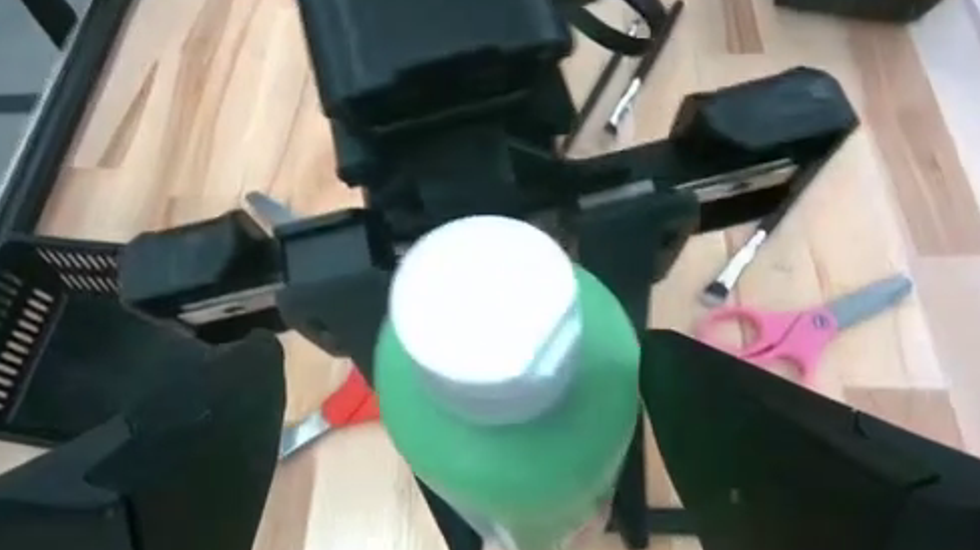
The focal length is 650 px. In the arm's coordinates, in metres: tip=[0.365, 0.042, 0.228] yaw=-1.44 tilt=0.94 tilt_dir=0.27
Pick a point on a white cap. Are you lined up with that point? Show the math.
White cap: at (484, 314)
Going straight down, the gripper lands at: (475, 358)
Error right in the picture ≈ 0.004 m
Error up in the picture ≈ -0.003 m
Picture right, in the arm's axes = (cos(yaw), sin(yaw)) = (cos(-1.44), sin(-1.44)) = (0.130, -0.991)
Picture up, in the arm's axes = (-sin(yaw), cos(yaw)) = (0.991, 0.130)
Move = error right · picture right + error up · picture up = 0.004 · (0.130, -0.991) + (-0.003) · (0.991, 0.130) = (-0.002, -0.004) m
Goal = tip + move = (0.365, 0.042) + (-0.002, -0.004) = (0.363, 0.038) m
Length of the move = √((-0.002)² + (-0.004)²) = 0.004 m
Lined up (within 0.02 m)? 0.004 < 0.02, so yes
